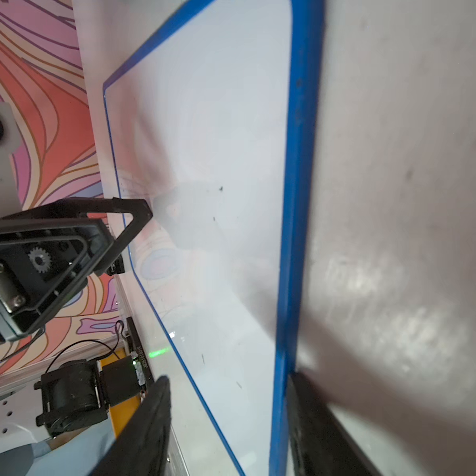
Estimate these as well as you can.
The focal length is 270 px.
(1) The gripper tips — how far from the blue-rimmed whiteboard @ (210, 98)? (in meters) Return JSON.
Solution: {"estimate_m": 0.100}
